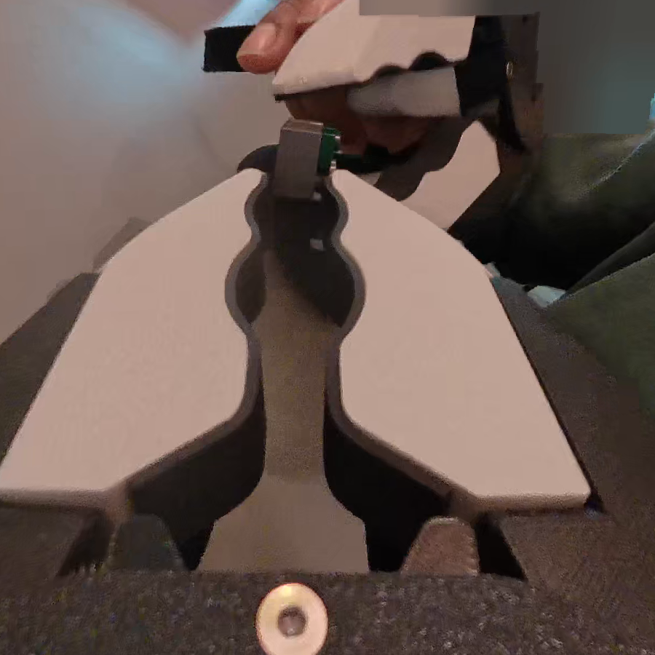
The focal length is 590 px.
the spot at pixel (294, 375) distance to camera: 27.8 cm
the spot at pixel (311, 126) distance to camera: 13.1 cm
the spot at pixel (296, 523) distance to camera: 23.6 cm
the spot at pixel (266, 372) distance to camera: 26.5 cm
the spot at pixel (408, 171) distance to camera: 18.7 cm
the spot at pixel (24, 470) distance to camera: 6.7 cm
